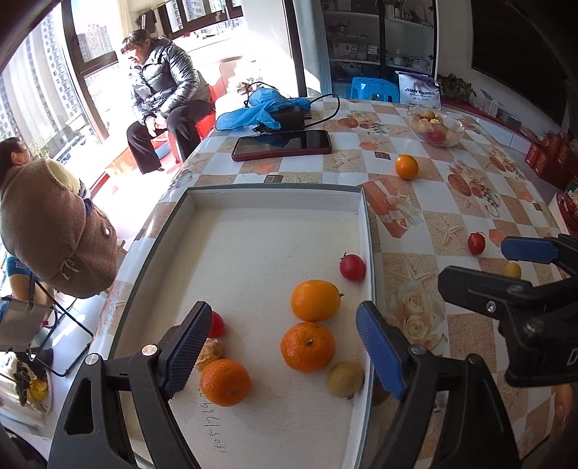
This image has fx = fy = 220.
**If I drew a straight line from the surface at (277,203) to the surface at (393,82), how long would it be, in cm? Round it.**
179 cm

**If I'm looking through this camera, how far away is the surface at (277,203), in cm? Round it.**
25 cm

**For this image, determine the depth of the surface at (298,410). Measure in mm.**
130 mm

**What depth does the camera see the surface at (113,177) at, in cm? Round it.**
132 cm

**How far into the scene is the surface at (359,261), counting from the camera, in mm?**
180 mm

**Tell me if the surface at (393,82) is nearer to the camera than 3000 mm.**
yes

